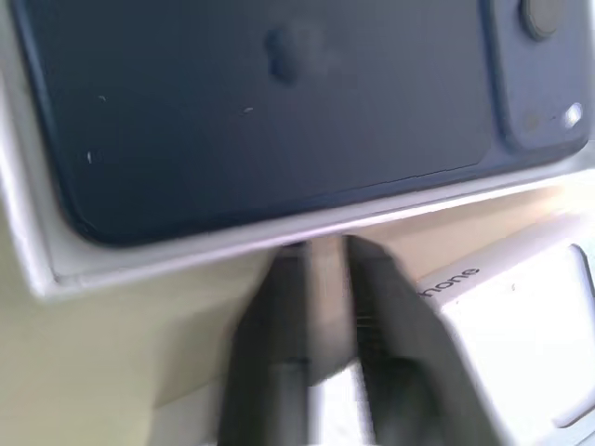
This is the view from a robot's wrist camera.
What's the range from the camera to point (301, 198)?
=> around 8.7 centimetres
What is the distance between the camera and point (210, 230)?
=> around 8.2 centimetres
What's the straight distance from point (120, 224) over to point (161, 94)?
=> around 2.8 centimetres
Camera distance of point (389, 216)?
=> around 10.3 centimetres
